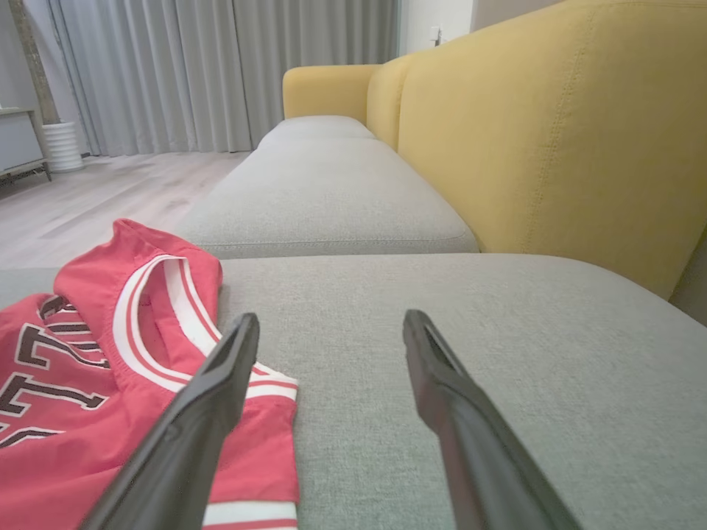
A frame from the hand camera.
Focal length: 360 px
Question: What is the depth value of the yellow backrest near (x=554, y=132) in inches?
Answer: Maybe 20.8 inches.

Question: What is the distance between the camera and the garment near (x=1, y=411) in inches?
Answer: I'd say 7.0 inches.

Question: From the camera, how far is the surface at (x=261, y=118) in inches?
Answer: 138.5 inches from the camera.

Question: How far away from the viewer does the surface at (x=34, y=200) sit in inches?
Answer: The camera is 82.5 inches from the surface at (x=34, y=200).

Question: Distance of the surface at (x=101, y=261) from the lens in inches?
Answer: Depth: 10.8 inches.

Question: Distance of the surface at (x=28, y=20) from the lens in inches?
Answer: 102.6 inches or so.

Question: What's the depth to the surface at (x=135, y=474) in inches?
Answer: About 2.2 inches.

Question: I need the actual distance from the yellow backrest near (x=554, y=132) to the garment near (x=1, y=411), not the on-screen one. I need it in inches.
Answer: Looks like 25.3 inches.

